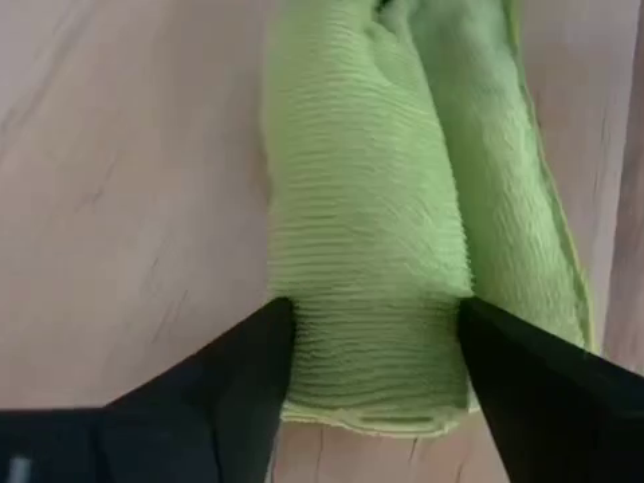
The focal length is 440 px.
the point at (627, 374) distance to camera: 6.6 cm
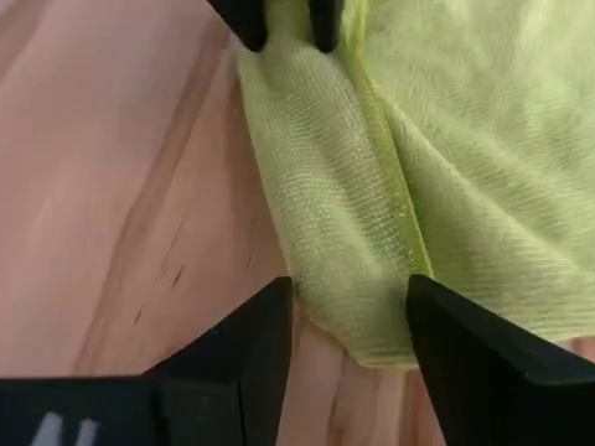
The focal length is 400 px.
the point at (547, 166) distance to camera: 13.3 cm
